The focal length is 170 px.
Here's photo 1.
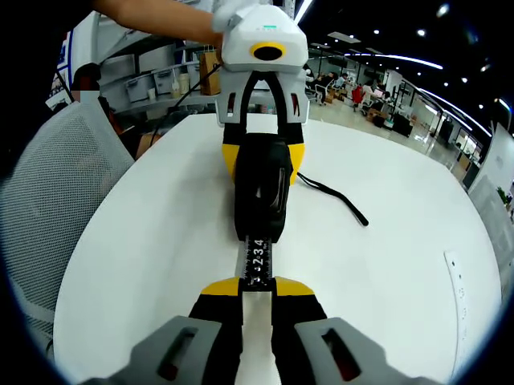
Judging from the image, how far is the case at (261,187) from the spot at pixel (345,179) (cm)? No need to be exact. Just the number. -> 19
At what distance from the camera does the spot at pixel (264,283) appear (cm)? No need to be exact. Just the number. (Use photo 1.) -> 12
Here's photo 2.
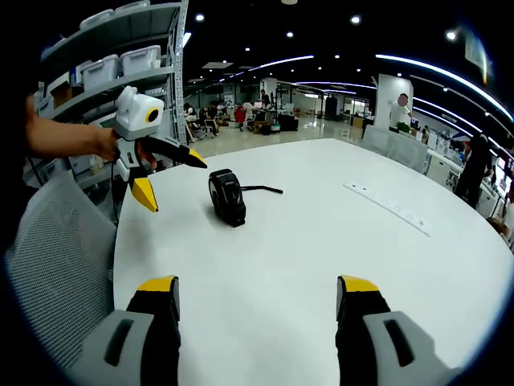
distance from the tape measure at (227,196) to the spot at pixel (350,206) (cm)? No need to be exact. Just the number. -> 28
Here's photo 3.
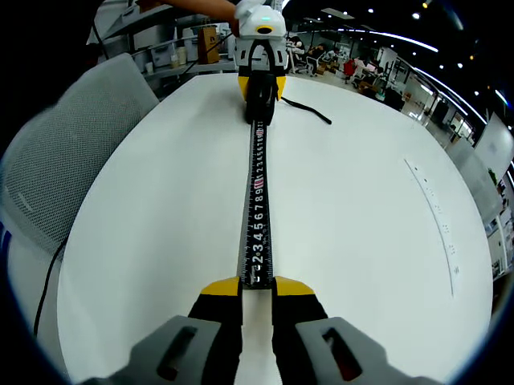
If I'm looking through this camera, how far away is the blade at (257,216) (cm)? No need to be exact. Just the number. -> 16
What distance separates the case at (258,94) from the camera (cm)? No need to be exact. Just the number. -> 23
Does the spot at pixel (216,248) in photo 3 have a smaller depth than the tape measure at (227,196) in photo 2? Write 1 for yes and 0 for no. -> 1
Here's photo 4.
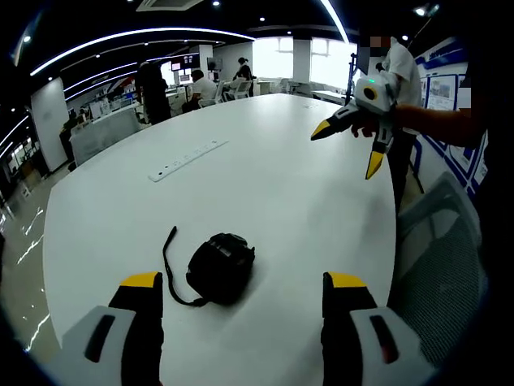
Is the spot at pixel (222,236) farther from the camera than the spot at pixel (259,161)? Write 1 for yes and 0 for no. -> 0
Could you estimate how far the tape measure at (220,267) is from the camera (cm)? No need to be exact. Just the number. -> 17
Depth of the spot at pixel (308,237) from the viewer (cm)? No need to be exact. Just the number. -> 29
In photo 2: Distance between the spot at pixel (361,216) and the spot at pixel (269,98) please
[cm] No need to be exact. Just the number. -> 607
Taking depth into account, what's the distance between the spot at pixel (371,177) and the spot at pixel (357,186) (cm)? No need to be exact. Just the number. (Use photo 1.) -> 6
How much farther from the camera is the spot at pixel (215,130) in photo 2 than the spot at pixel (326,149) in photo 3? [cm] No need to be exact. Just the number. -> 428
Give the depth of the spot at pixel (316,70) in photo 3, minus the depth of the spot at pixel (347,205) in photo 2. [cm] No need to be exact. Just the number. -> 305
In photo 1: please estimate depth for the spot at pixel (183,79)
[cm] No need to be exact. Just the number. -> 82
